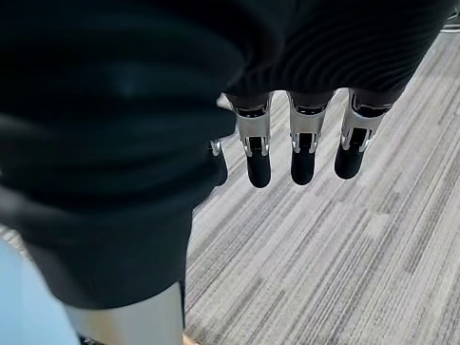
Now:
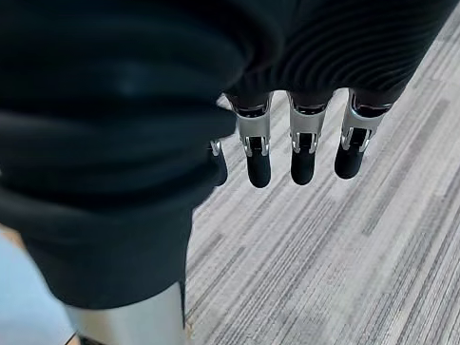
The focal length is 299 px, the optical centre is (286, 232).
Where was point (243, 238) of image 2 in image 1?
[283, 281]
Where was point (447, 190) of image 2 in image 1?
out of view
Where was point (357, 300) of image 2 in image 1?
[409, 343]
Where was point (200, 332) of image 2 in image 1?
out of view
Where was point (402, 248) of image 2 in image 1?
[450, 284]
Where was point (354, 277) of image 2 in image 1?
[403, 317]
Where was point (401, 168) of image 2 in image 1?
[437, 202]
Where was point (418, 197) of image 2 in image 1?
out of view
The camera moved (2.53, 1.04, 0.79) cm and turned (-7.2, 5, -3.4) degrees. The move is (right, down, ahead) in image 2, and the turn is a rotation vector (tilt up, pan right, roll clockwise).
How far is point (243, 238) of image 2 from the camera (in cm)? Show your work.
Same point in image 1: (283, 281)
Lens distortion: small
Without the rotation = (283, 281) rotated by (7.2, -5, 3.4) degrees = (255, 242)
Shift in x = 255 - 243 = 12 px
Pixels from centre = 255 - 286 = -31 px
Depth = (focal length * move right - pixels from centre * move ahead) / shift = (299 * 2.53 - (-31) * 0.79) / 12 = (756.47 - (-24.49)) / 12 = 780.96 / 12 = 65.1 cm
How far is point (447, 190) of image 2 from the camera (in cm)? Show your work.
Same point in image 1: out of view, so can't triangulate
Depth by eye: about 64.8 cm
